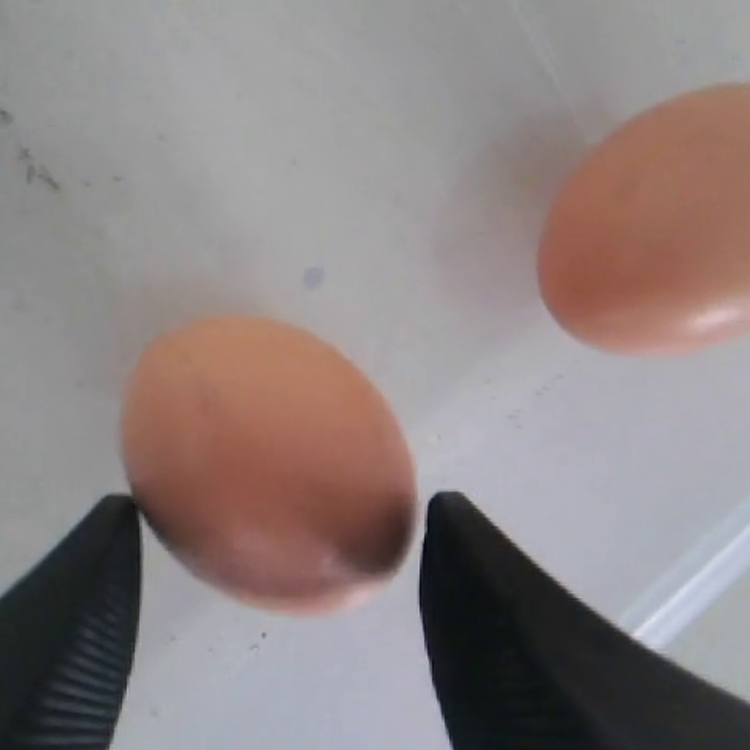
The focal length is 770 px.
**Question:** how much to move the arm left or right and up or down so it lines up with the gripped egg seen at (263,454)
In cm, please.
**Answer:** left by 0.3 centimetres; up by 2.1 centimetres

**Question:** What's the z-distance of the gripped egg seen at (263,454) from the camera? In cm, please.
**Answer:** approximately 10.5 centimetres

